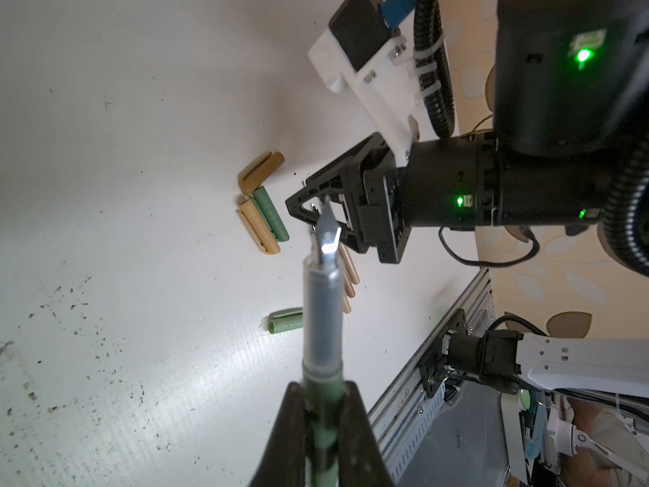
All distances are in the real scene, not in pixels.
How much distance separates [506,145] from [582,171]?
3.7 centimetres

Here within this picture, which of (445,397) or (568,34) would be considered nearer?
(568,34)

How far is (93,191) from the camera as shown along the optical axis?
0.615 feet

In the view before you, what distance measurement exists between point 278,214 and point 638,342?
42.2 cm

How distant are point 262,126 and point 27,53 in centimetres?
16.6

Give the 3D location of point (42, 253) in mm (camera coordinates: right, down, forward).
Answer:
(-178, 6, 170)

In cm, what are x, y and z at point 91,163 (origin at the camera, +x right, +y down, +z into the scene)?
(-16.2, -5.2, 18.8)

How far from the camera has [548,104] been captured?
10.9cm

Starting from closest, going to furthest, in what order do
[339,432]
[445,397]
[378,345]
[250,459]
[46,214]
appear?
[339,432] → [46,214] → [250,459] → [378,345] → [445,397]

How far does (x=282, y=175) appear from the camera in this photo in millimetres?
296

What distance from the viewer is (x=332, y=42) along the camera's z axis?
0.522 feet

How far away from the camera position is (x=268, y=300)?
27.9 cm

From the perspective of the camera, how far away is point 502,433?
0.77 metres

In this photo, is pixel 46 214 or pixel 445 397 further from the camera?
pixel 445 397

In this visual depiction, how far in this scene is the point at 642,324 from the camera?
0.57m

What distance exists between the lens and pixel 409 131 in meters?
0.18

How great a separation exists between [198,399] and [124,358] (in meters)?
0.07
